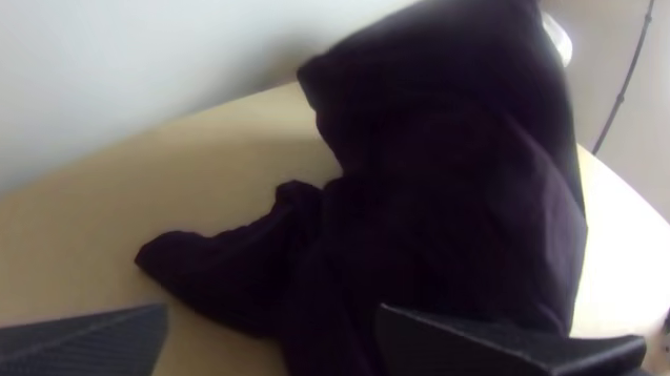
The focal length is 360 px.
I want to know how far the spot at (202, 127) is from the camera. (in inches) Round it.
Around 18 inches

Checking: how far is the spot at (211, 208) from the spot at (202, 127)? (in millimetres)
Around 153 millimetres

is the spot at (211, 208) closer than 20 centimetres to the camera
No

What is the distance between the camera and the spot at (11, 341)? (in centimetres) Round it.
Around 4 centimetres

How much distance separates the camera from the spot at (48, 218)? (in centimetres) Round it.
Around 30 centimetres

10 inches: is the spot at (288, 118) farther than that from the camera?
Yes

